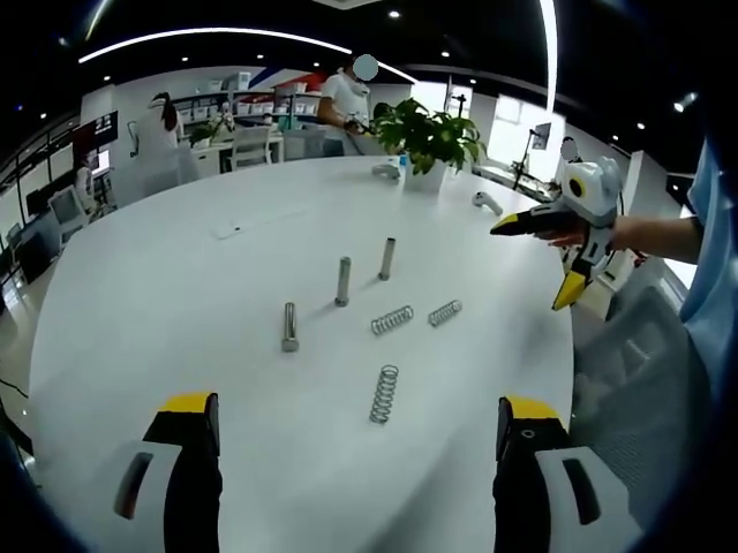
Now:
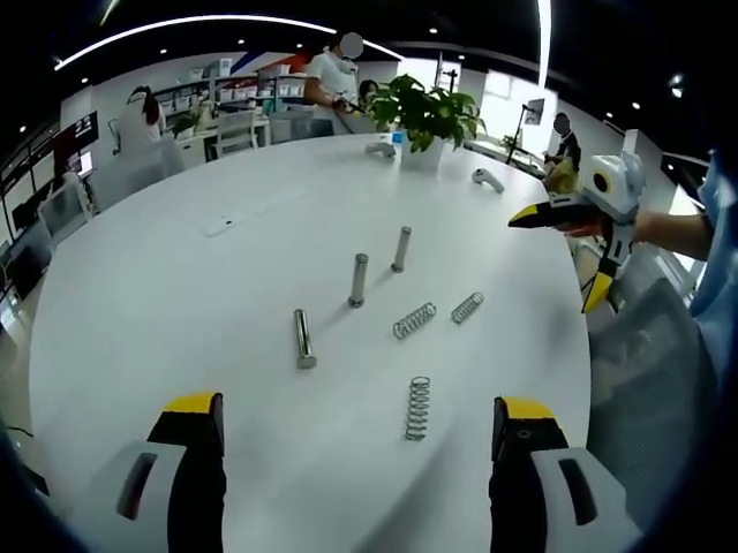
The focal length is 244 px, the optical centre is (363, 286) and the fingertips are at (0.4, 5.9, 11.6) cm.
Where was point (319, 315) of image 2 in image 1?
[306, 309]
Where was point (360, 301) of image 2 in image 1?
[344, 301]
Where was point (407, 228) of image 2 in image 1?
[393, 238]
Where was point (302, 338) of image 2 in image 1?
[289, 326]
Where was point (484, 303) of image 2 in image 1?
[463, 310]
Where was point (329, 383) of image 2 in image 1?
[309, 367]
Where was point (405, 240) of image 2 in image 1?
[390, 249]
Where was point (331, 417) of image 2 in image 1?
[306, 395]
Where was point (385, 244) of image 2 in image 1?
[376, 256]
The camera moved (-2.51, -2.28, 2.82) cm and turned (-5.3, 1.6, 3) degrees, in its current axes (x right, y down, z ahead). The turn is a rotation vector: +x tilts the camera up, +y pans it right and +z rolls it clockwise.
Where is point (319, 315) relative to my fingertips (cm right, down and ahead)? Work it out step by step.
Same point in image 1: (306, 309)
Lens distortion: small
With the camera's turn undone = (306, 309) rotated by (5.3, -1.6, -3) degrees = (300, 290)
Disparity in y = 290 - 315 = -25 px
Pixels from centre = 290 - 286 = 4 px
Depth = (focal length * move down - pixels from centre * move ahead) / disparity = (244 * (-2.28) - 4 * 2.82) / (-25) = (-556.32 - 11.28) / (-25) = -567.6 / (-25) = 22.7 cm
Right of the camera = (x - centre x) * depth / focal length = (319 - 363) * 22.7 / 244 = -4.1 cm
Down from the camera = (y - centre y) * depth / focal length = (315 - 286) * 22.7 / 244 = 2.7 cm
Offset = (right, down, depth) - fingertips = (-4.1, 2.7, 22.7) - (0.4, 5.9, 11.6) = (-4.5, -3.2, 11.1) cm
Is that point where the fingertips would close? no
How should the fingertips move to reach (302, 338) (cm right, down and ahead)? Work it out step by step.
Same point in image 1: (289, 326)
Lens distortion: small
With the camera's turn undone = (289, 326) rotated by (5.3, -1.6, -3) degrees = (284, 307)
Disparity in y = 307 - 338 = -31 px
Pixels from centre = 307 - 286 = 21 px
Depth = (focal length * move down - pixels from centre * move ahead) / disparity = (244 * (-2.28) - 21 * 2.82) / (-31) = (-556.32 - 59.22) / (-31) = -615.54 / (-31) = 19.9 cm
Right of the camera ≈ -5.1 cm
Down from the camera ≈ 4.4 cm
Offset = (right, down, depth) - fingertips = (-5.1, 4.4, 19.9) - (0.4, 5.9, 11.6) = (-5.5, -1.5, 8.3) cm
Is that point where the fingertips would close? no
